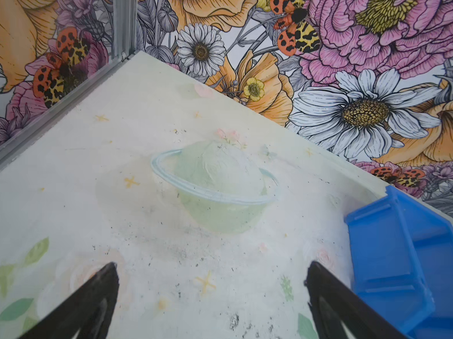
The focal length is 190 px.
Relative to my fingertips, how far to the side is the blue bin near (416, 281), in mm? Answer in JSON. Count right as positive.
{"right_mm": 289}
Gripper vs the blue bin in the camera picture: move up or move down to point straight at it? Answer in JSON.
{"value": "down"}
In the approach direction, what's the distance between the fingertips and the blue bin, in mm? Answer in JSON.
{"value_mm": 111}
